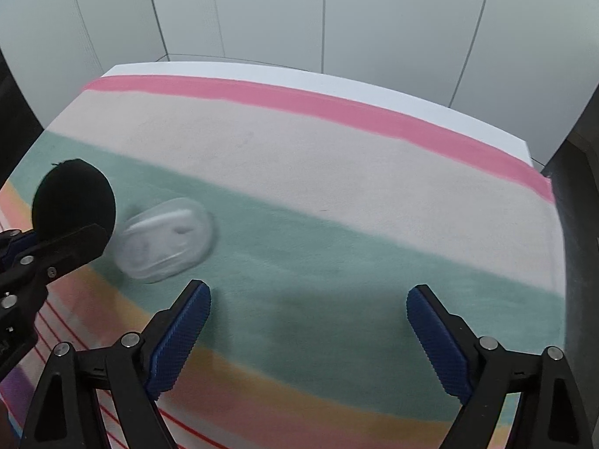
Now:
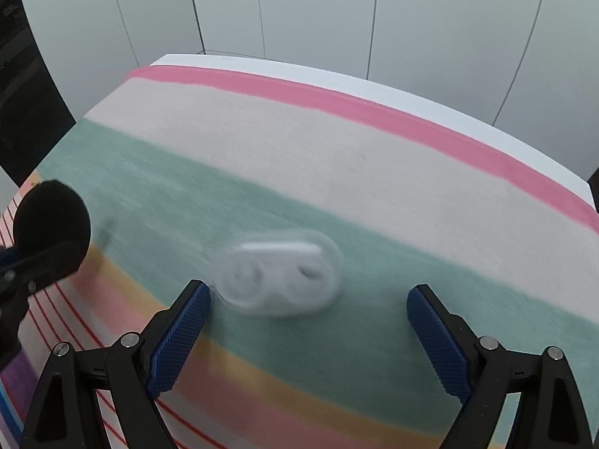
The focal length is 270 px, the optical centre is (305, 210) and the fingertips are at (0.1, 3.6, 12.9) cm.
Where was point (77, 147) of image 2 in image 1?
[44, 157]
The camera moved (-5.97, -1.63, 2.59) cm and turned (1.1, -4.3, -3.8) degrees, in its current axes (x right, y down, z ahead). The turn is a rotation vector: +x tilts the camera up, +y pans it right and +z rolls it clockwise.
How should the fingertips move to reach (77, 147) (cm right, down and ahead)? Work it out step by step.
In image 1: (44, 157)
Lens distortion: too large to triangulate
Depth by eye ≈ 18.4 cm
Right of the camera ≈ -21.8 cm
Down from the camera ≈ -6.1 cm
From the fingertips = (right, down, depth) − fingertips = (-21.8, -6.1, 18.4) − (0.1, 3.6, 12.9) = (-21.9, -9.7, 5.5) cm
Between the fingers? no
